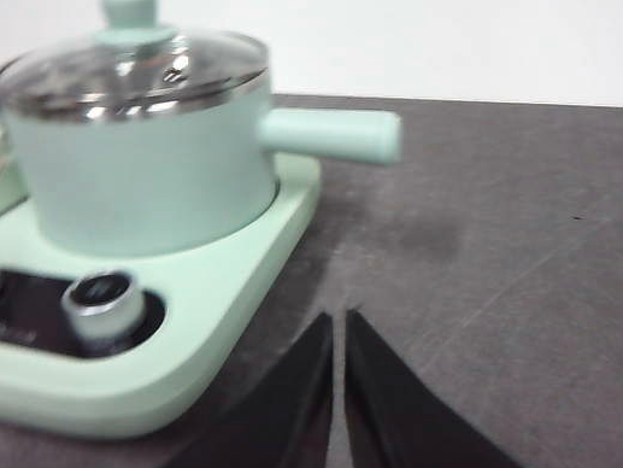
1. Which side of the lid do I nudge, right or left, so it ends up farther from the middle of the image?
Right.
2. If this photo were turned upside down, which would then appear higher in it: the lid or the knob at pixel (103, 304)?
The knob.
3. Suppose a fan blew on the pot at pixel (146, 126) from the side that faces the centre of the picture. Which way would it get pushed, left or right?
Left.
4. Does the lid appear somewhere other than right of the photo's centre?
Yes.
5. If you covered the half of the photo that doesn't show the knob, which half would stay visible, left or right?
Left.
